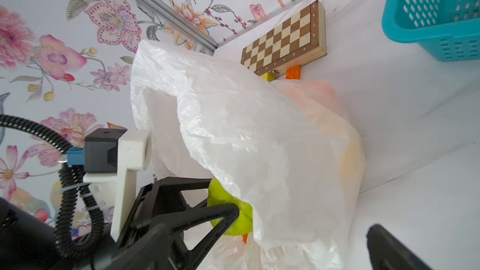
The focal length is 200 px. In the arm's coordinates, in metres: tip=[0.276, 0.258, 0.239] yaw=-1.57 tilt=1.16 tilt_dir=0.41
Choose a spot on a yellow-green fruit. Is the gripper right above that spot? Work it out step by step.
Yellow-green fruit: pixel (243, 223)
Going straight down, the gripper lands at: (392, 242)
Gap right in the image ≈ -0.104 m
Gap up in the image ≈ 0.017 m
Image right, in the arm's axes = (cos(yaw), sin(yaw)) = (cos(-1.57), sin(-1.57)) = (0.001, -1.000)
Image up, in the arm's axes = (-sin(yaw), cos(yaw)) = (1.000, 0.001)
Move = gap right * image right + gap up * image up = -0.104 * (0.001, -1.000) + 0.017 * (1.000, 0.001) = (0.017, 0.104) m
Goal = tip + move = (0.276, 0.258) + (0.017, 0.104) = (0.293, 0.362) m
Length of the move = sqrt(0.017^2 + 0.104^2) = 0.105 m
Lined up (within 0.02 m)? 0.105 >= 0.02, so no
